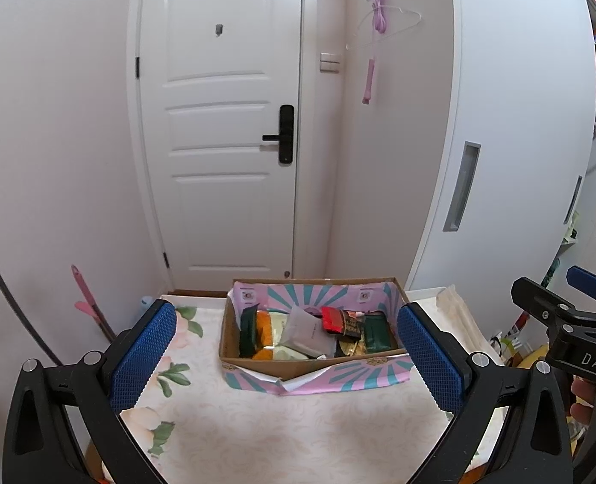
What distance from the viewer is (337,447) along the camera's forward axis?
30.0 centimetres

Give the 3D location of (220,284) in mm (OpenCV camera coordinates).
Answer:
(-476, 265, 1561)

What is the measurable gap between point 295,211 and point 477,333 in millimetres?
1042

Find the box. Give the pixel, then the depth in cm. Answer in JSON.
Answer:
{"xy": [287, 365], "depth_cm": 33.5}

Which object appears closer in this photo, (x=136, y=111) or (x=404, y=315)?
(x=404, y=315)

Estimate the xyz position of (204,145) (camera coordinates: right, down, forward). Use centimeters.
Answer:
(-43.3, -44.2, 110.3)

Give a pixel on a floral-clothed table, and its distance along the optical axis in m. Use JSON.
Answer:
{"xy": [287, 436], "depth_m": 0.317}

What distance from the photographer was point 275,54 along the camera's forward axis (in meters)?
0.908

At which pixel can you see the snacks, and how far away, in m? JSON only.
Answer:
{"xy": [318, 330], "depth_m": 0.422}

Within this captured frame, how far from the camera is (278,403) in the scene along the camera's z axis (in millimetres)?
366

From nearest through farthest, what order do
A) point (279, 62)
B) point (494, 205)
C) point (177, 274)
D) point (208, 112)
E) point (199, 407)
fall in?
point (199, 407) → point (494, 205) → point (279, 62) → point (208, 112) → point (177, 274)

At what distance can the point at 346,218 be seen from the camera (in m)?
1.095

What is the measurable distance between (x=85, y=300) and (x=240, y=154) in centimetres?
92.3

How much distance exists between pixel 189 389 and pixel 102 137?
0.993m

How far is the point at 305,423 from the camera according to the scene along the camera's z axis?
0.338 metres

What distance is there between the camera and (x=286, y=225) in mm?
1370

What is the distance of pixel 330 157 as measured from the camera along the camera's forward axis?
1191 millimetres

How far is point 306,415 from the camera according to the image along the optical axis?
350 mm

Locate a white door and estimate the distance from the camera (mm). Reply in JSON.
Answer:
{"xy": [227, 138], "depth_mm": 1097}

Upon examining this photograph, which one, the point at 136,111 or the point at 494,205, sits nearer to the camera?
the point at 494,205

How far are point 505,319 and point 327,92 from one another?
4.138 feet

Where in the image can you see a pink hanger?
(377, 14)

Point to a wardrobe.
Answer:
[514,138]
